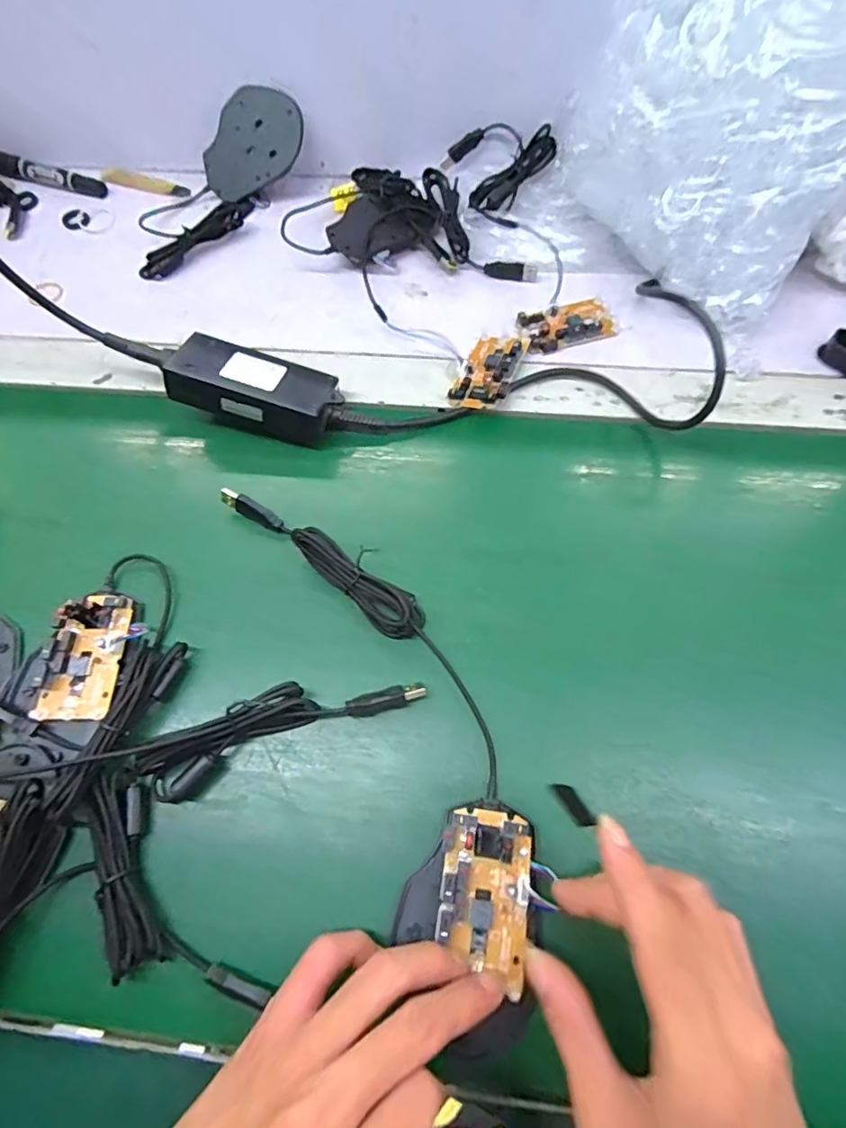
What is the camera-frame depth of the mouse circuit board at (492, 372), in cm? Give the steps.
Edge pixels: (510, 336), (469, 408)
Actual size parallel to the image plane ≈ 6.5 cm
Size in the image = √((510 − 469)² + (408 − 336)²) = 83 px
Focal length ≈ 530 px
Distance = focal length × actual size ÷ size in the image = 530 × 6.5 ÷ 83 = 41.5 cm
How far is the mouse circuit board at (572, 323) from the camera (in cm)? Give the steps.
Edge pixels: (520, 334), (611, 316)
Actual size parallel to the image plane ≈ 7.8 cm
Size in the image = √((611 − 520)² + (334 − 316)²) = 93 px
Distance = focal length × actual size ÷ size in the image = 530 × 7.8 ÷ 93 = 44.5 cm
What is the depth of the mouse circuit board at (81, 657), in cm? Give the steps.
Edge pixels: (104, 592), (65, 722)
Actual size parallel to the image plane ≈ 8.6 cm
Size in the image = √((104 − 65)² + (722 − 592)²) = 136 px
Distance = focal length × actual size ÷ size in the image = 530 × 8.6 ÷ 136 = 33.5 cm
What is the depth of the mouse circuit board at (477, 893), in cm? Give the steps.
Edge pixels: (522, 817), (508, 1000)
Actual size parallel to the image plane ≈ 9.5 cm
Size in the image = √((522 − 508)² + (1000 − 817)²) = 184 px
Distance = focal length × actual size ÷ size in the image = 530 × 9.5 ÷ 184 = 27.4 cm
